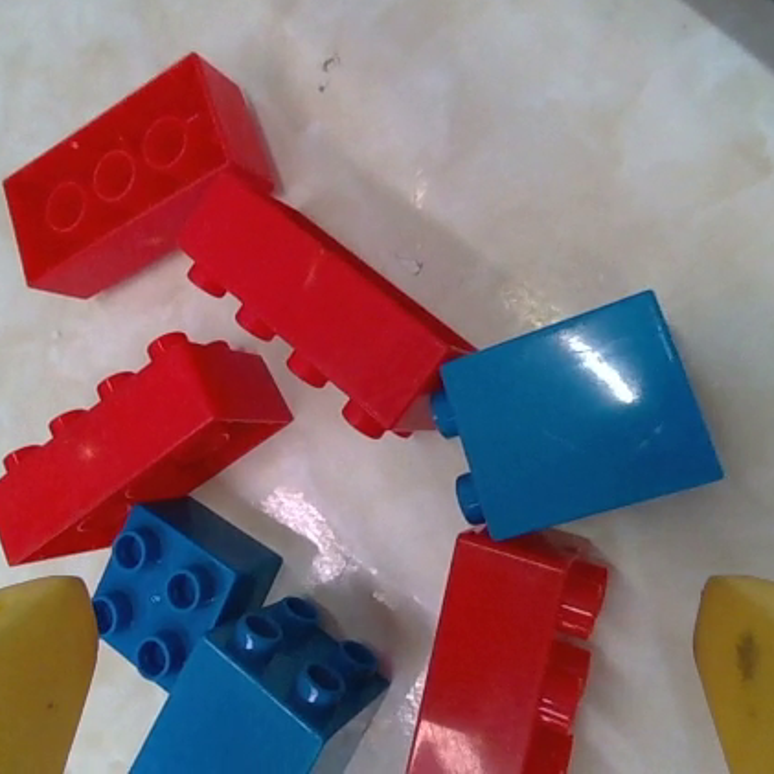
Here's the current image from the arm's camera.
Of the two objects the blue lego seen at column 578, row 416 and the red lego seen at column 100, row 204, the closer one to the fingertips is the blue lego.
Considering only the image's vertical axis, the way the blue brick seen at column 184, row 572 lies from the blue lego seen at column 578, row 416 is down.
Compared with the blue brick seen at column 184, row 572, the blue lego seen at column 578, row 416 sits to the right in the photo.
